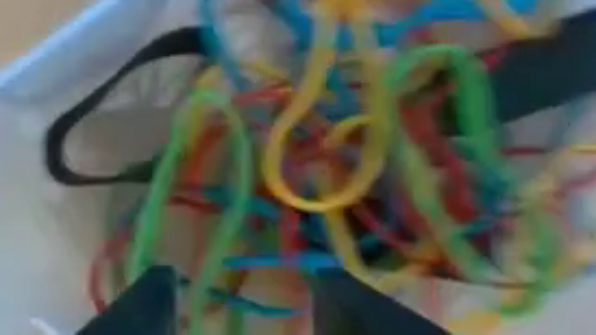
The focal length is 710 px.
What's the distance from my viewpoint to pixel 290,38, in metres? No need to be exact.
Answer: 0.20m
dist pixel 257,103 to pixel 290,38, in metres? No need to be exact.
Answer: 0.03m
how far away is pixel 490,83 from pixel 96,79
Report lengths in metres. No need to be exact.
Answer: 0.10m
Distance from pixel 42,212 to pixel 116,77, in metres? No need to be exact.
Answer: 0.04m
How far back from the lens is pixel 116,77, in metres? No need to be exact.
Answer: 0.19m
